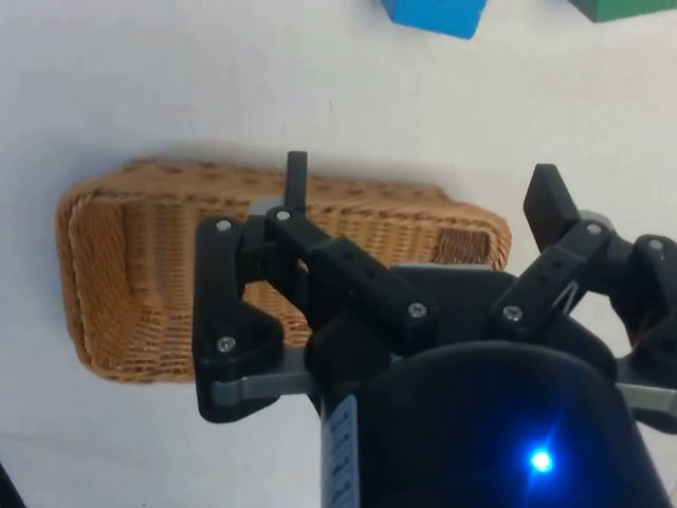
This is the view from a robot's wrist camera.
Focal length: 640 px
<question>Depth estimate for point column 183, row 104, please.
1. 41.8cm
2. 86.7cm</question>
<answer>1. 41.8cm</answer>
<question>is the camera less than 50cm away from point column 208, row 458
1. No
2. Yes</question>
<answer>1. No</answer>
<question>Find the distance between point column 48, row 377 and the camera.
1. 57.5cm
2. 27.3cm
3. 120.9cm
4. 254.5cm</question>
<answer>1. 57.5cm</answer>
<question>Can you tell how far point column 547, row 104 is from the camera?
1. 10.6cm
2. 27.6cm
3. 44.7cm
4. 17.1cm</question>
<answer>3. 44.7cm</answer>
